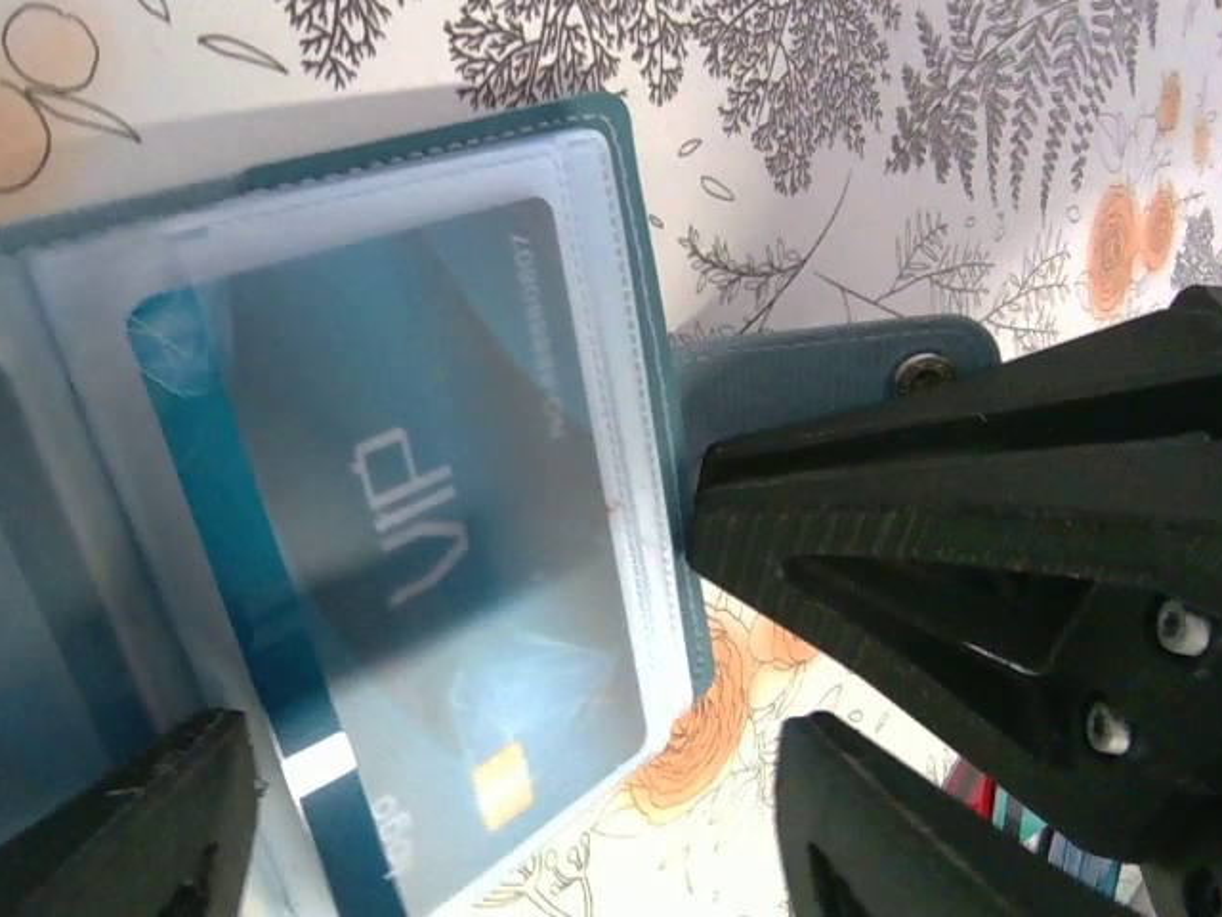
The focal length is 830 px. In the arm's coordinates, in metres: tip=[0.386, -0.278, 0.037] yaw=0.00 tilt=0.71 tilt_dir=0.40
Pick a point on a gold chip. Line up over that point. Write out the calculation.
Gold chip: pixel (501, 778)
Where the gripper would land: (447, 709)
Gap right in the image: about 0.009 m
Gap up in the image: about -0.013 m
Image right, in the arm's axes = (cos(yaw), sin(yaw)) = (cos(0.00), sin(0.00)) = (1.000, 0.000)
Image up, in the arm's axes = (-sin(yaw), cos(yaw)) = (0.000, 1.000)
Move = gap right * image right + gap up * image up = 0.009 * (1.000, 0.000) + (-0.013) * (0.000, 1.000) = (0.009, -0.013) m
Goal = tip + move = (0.386, -0.278) + (0.009, -0.013) = (0.395, -0.291) m
Distance to move = sqrt(0.009^2 + (-0.013)^2) = 0.016 m
Lined up before the move (within 0.02 m)? 0.016 < 0.02, so yes
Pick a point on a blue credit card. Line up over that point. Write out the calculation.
Blue credit card: pixel (382, 444)
Where the gripper would land: (447, 709)
Gap right in the image: about -0.008 m
Gap up in the image: about 0.036 m
Image right, in the arm's axes = (cos(yaw), sin(yaw)) = (cos(0.00), sin(0.00)) = (1.000, 0.000)
Image up, in the arm's axes = (-sin(yaw), cos(yaw)) = (0.000, 1.000)
Move = gap right * image right + gap up * image up = -0.008 * (1.000, 0.000) + 0.036 * (0.000, 1.000) = (-0.008, 0.036) m
Goal = tip + move = (0.386, -0.278) + (-0.008, 0.036) = (0.378, -0.242) m
Distance to move = sqrt((-0.008)^2 + 0.036^2) = 0.037 m
Lined up before the move (within 0.02 m)? 0.037 >= 0.02, so no
